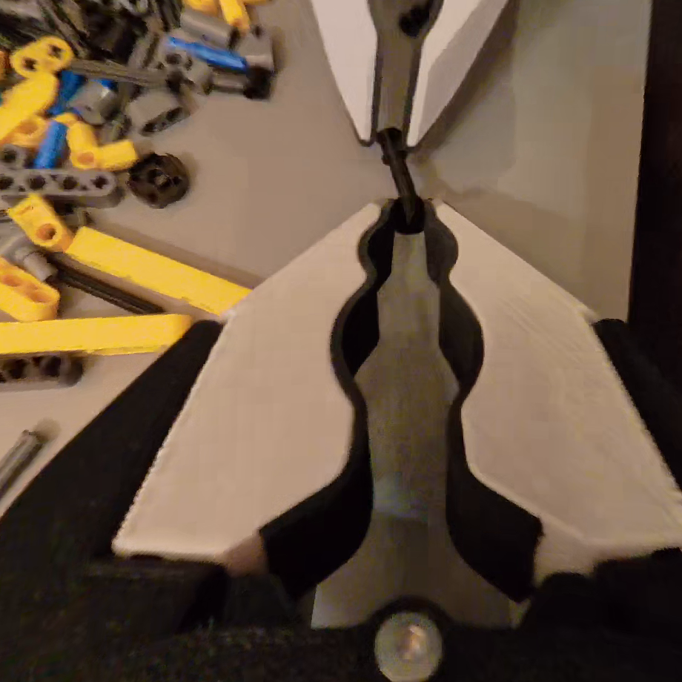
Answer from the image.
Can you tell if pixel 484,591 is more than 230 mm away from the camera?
No.

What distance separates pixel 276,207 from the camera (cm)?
Approx. 17.4 cm.

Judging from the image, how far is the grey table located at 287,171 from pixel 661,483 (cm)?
Approx. 13.9 cm.

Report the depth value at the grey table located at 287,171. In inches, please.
Approx. 7.0 in.

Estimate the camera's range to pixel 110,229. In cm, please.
Approx. 17.2 cm.

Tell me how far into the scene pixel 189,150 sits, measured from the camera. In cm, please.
Approx. 17.8 cm.

